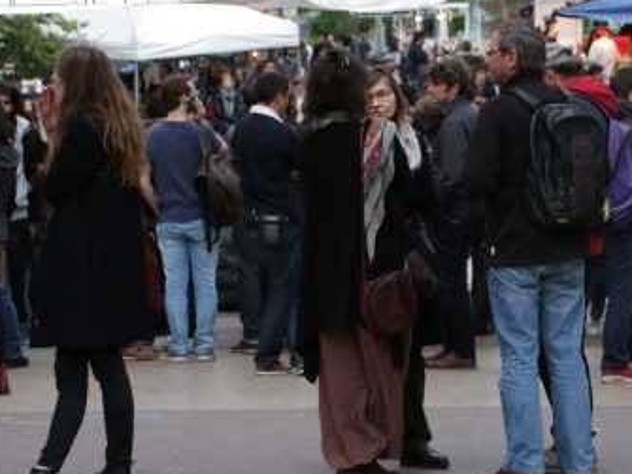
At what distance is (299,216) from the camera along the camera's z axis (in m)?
13.1

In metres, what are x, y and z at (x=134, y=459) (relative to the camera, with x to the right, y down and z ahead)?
(-0.84, 1.03, 9.80)

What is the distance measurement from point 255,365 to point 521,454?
4.39m

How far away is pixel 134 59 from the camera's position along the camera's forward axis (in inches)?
888

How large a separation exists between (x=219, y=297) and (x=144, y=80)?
1723 cm

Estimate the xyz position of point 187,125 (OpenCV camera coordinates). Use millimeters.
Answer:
(-828, -719, 13662)

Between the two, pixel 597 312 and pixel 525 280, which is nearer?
pixel 525 280

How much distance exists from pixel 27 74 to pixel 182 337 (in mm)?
14199

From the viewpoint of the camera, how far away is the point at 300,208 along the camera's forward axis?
13.0m

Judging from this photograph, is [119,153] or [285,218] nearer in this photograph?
[119,153]

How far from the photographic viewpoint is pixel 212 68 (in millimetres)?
24790

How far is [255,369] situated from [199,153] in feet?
5.03

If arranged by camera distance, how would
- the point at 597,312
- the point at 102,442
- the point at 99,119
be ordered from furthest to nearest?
1. the point at 597,312
2. the point at 102,442
3. the point at 99,119

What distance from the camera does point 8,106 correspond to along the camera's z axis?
13733mm

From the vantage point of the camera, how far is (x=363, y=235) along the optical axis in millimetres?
9015

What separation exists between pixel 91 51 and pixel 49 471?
1705 mm

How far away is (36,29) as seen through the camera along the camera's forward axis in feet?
87.8

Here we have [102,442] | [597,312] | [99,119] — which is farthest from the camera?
[597,312]

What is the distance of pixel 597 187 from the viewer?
28.3ft

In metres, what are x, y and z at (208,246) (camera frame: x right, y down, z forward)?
(-0.70, 0.06, 13.80)

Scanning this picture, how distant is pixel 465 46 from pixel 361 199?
1208 inches

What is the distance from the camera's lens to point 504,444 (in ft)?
33.0

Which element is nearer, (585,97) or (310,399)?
(585,97)
